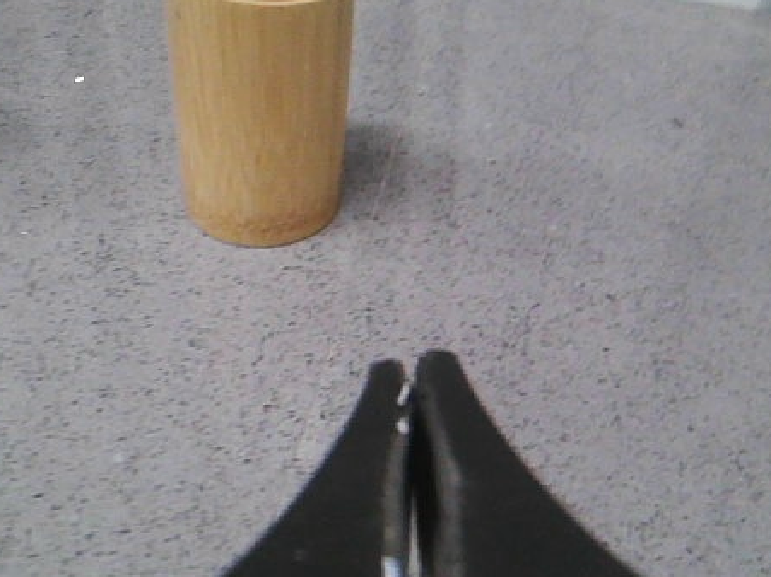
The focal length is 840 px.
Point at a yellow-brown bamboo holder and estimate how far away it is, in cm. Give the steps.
Pixel: (252, 65)
Endpoints: (175, 82), (347, 82)
Size in pixels = 347 - 175 = 172 px
Real size ≈ 7.3 cm
Depth = focal length · real size / size in pixels = 840 · 7.3 / 172 = 35.7 cm
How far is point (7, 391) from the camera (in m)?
0.33
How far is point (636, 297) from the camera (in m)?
0.41
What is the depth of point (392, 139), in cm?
48.7
